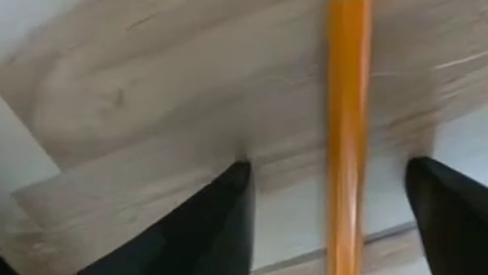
Up/down (gripper camera) from the gripper's centerline to the orange pencil ... Up
